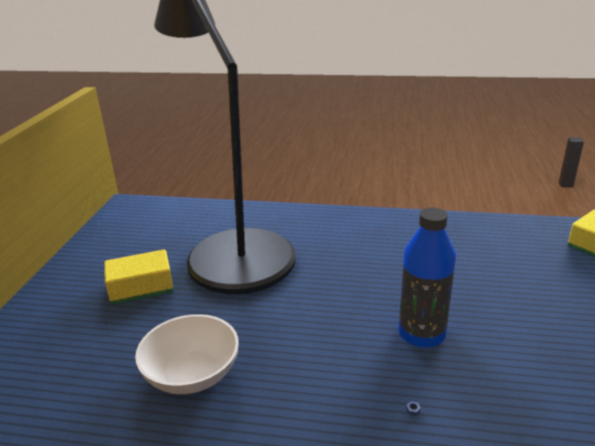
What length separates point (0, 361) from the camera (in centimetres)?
67.4

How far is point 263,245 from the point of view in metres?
0.848

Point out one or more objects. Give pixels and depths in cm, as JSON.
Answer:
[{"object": "bottle", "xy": [427, 281], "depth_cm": 62.2}, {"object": "sponge", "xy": [138, 277], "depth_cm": 75.4}, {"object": "nut", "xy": [411, 410], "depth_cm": 57.9}, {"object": "bowl", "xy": [188, 353], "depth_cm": 66.9}]

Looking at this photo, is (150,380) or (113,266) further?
(113,266)

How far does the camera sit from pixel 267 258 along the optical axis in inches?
32.25

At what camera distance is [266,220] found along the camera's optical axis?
0.952 metres

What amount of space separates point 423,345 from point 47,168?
60.9 centimetres

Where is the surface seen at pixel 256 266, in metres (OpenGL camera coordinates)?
(-0.059, -0.062, -0.802)

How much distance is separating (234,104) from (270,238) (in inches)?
10.48

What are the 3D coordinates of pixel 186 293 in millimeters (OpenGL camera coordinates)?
(-156, -99, -781)

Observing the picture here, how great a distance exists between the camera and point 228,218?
963 mm

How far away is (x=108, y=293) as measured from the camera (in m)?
0.753

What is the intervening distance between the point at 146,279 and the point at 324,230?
0.304 metres

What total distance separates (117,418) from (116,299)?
0.205m

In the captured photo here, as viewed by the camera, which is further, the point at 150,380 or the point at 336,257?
the point at 336,257

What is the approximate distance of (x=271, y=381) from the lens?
0.632m

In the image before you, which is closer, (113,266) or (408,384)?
(408,384)

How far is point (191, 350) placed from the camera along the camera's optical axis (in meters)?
0.673
